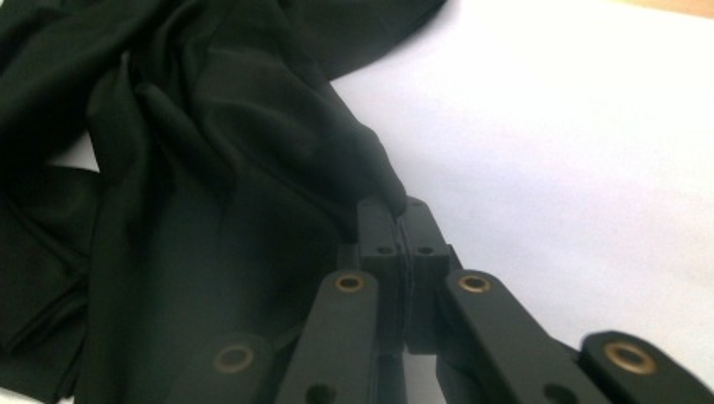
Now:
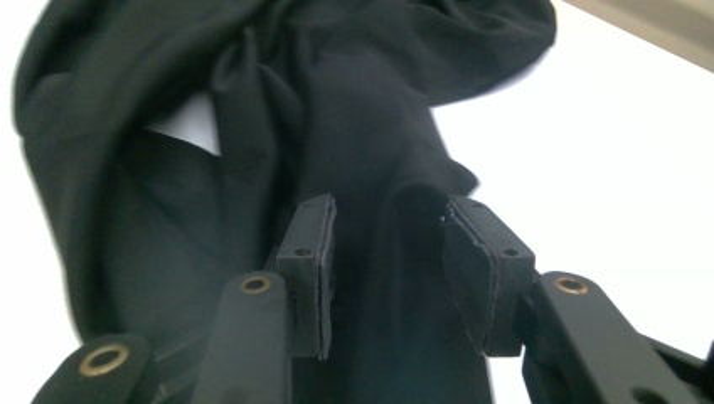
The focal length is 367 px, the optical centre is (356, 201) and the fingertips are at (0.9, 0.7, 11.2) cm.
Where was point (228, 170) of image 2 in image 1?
[111, 184]
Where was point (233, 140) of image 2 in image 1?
[107, 153]
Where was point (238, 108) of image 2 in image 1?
[109, 124]
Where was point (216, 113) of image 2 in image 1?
[90, 135]
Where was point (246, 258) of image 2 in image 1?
[114, 257]
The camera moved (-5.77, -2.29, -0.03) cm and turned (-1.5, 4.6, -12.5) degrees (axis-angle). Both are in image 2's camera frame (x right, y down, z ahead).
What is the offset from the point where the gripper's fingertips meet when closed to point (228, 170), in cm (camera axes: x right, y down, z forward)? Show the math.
Same point in image 1: (111, 184)
Lens distortion: small
Without the rotation = (111, 184) rotated by (1.5, -4.6, 12.5) degrees = (77, 114)
Disparity in x = 77 - 228 = -151 px
Pixels from centre = 77 - 356 = -279 px
Depth = (focal length * move right - pixels from centre * move ahead) / disparity = (367 * (-5.77) - (-279) * (-0.03)) / (-151) = (-2117.59 - 8.37) / (-151) = -2125.96 / (-151) = 14.1 cm
Right of the camera = (x - centre x) * depth / focal length = (228 - 356) * 14.1 / 367 = -4.9 cm
Down from the camera = (y - centre y) * depth / focal length = (170 - 201) * 14.1 / 367 = -1.2 cm
Offset = (right, down, depth) - fingertips = (-4.9, -1.2, 14.1) - (0.9, 0.7, 11.2) = (-5.8, -1.9, 2.9) cm
Would the fingertips close on that exact spot? no
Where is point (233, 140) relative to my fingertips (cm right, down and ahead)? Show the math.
Same point in image 1: (107, 153)
Lens distortion: small
Without the rotation = (107, 153) rotated by (1.5, -4.6, 12.5) degrees = (79, 80)
Disparity in x = 79 - 233 = -154 px
Pixels from centre = 79 - 356 = -277 px
Depth = (focal length * move right - pixels from centre * move ahead) / disparity = (367 * (-5.77) - (-277) * (-0.03)) / (-154) = (-2117.59 - 8.31) / (-154) = -2125.9 / (-154) = 13.8 cm
Right of the camera = (x - centre x) * depth / focal length = (233 - 356) * 13.8 / 367 = -4.6 cm
Down from the camera = (y - centre y) * depth / focal length = (140 - 201) * 13.8 / 367 = -2.3 cm
Offset = (right, down, depth) - fingertips = (-4.6, -2.3, 13.8) - (0.9, 0.7, 11.2) = (-5.5, -3.0, 2.6) cm
Would the fingertips close on that exact spot? no
